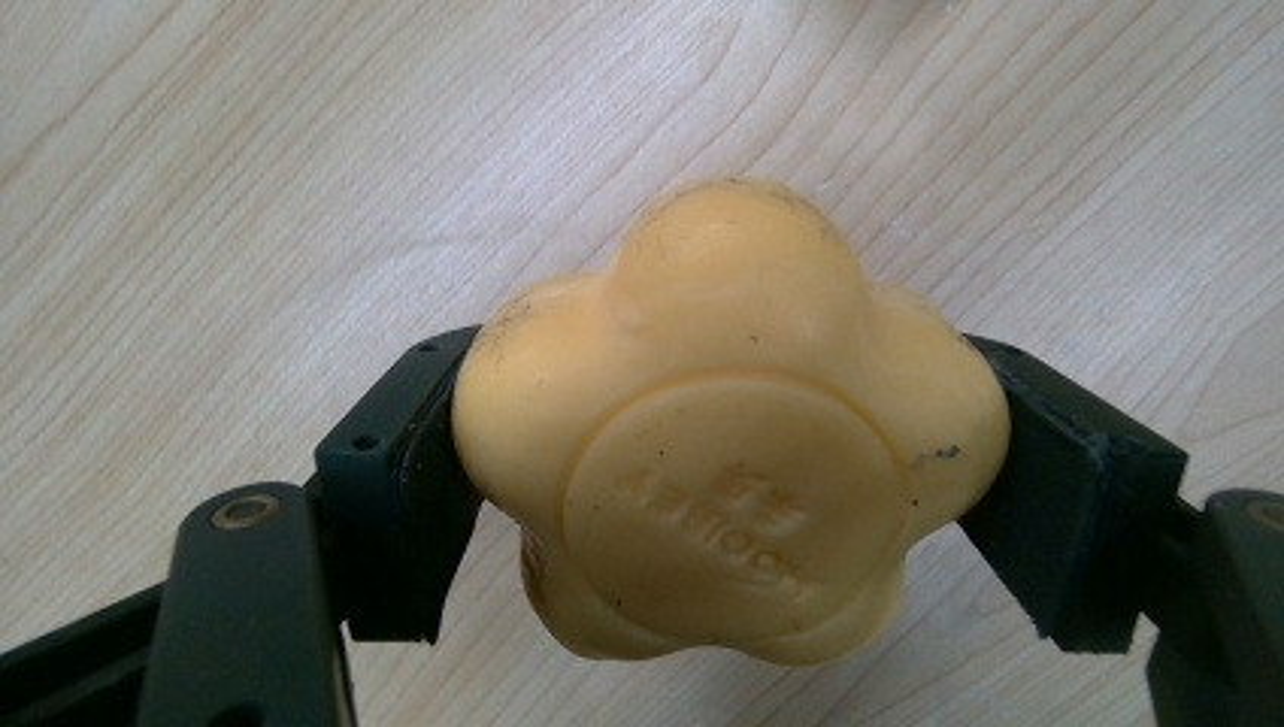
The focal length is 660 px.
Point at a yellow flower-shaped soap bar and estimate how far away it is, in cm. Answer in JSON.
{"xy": [734, 416], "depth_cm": 5.7}
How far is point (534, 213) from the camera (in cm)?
13.9
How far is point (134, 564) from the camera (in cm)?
15.7
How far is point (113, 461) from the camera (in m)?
0.152
